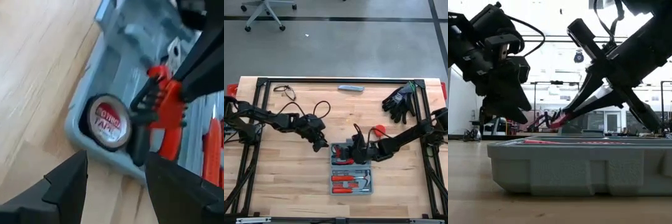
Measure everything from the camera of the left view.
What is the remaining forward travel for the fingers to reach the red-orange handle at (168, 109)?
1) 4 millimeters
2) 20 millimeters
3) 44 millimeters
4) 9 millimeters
3
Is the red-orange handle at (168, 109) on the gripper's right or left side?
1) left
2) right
2
